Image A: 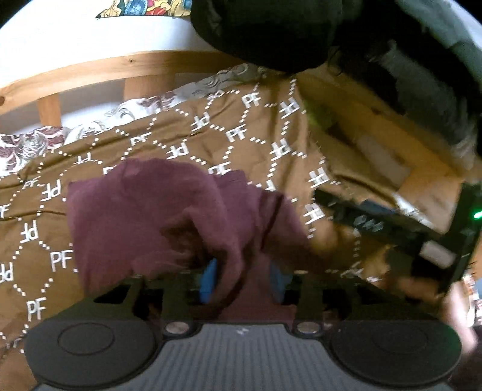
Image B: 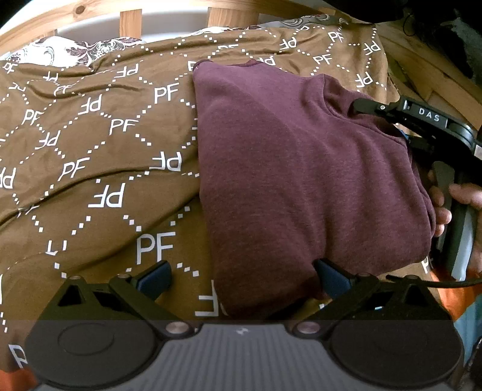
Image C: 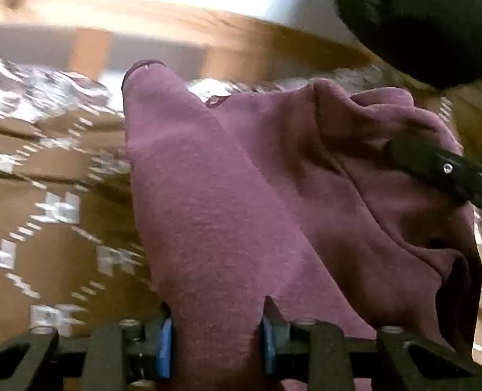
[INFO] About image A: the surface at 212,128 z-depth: 35.1 cm
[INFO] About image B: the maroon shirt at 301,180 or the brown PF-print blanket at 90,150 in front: the maroon shirt
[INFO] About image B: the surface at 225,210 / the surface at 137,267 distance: 8.4 cm
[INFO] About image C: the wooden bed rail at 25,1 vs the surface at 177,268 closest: the surface at 177,268
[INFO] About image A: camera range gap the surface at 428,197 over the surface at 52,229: 13.8 cm
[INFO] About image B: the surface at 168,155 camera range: 21.1 cm
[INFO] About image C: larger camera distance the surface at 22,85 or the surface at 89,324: the surface at 22,85
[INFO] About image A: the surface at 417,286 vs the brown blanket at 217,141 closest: the surface at 417,286
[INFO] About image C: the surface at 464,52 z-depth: 39.8 cm
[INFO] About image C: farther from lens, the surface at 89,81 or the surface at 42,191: the surface at 89,81
